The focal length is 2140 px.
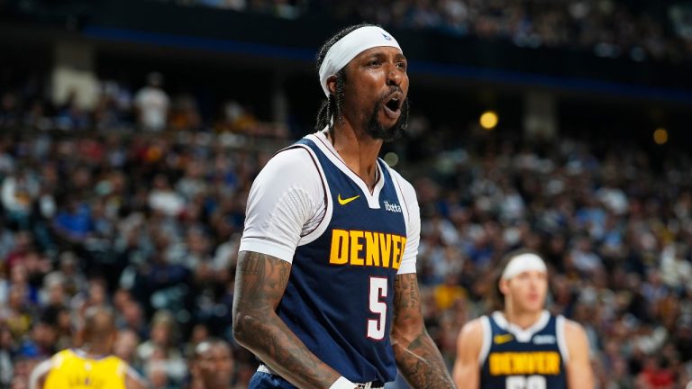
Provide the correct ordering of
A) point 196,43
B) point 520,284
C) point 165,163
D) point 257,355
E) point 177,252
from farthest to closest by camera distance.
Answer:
point 196,43 > point 165,163 > point 177,252 > point 520,284 > point 257,355

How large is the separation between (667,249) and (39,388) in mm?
27421

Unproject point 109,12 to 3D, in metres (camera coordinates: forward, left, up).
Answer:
(42.22, 4.67, 3.60)

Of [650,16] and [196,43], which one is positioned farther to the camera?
[650,16]

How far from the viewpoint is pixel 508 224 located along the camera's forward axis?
124 feet

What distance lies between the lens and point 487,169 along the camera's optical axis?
42.7m

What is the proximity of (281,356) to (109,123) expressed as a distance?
29832 mm

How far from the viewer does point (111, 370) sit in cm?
1591

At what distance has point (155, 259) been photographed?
26.1 meters

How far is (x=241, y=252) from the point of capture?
7.20 meters

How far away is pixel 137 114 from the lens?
127ft

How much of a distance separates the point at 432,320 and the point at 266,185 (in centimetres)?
2017

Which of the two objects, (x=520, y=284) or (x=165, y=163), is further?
(x=165, y=163)

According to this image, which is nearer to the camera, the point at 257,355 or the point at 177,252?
the point at 257,355

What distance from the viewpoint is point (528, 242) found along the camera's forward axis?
3481 centimetres

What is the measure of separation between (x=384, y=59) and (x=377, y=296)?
0.86 m

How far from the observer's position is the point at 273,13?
45844 millimetres

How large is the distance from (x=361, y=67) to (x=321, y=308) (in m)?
0.93

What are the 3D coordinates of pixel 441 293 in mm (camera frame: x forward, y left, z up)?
(30891, -1374, -1426)

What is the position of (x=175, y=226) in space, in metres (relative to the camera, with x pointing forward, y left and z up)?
(29.03, 2.32, -0.43)

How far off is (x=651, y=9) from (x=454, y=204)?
75.8 feet

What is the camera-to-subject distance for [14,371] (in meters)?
21.3

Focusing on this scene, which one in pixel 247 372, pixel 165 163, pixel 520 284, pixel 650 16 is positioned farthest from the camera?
pixel 650 16
